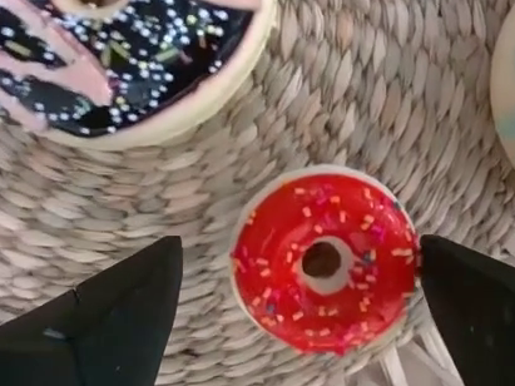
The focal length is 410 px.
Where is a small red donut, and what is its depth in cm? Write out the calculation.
Pixel: (325, 248)
Opposite edges: (313, 351), (334, 165)
Apparent size = sqrt((334 - 313)^2 + (351 - 165)^2) = 187 px
Actual size: about 4.7 cm
Distance from the camera = focal length * actual size / apparent size = 410 * 4.7 / 187 = 10.3 cm
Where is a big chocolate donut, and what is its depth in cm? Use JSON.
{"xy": [113, 73], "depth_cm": 8.5}
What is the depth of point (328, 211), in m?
0.099
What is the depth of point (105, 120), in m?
0.087
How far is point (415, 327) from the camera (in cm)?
12.3
